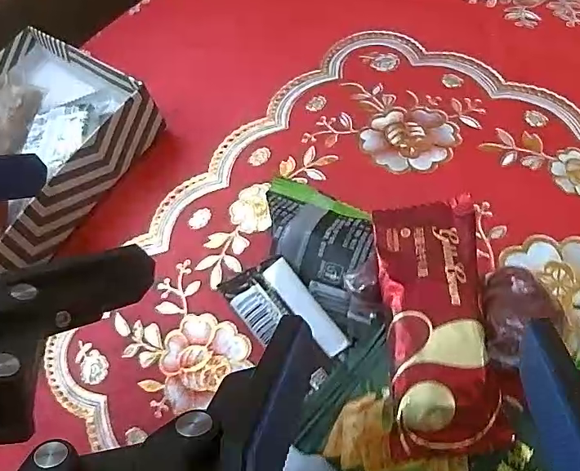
(1) Who's closer to the camera, the spot at (368, 413) or the spot at (561, 37)?
Solution: the spot at (368, 413)
(2) quick q: the red-and-gold wrapper at (437, 322) under 32 cm from the cam?
Solution: yes
(3) What's the depth of the spot at (406, 233) in this frame, in centimetres?
Solution: approx. 15.9 cm
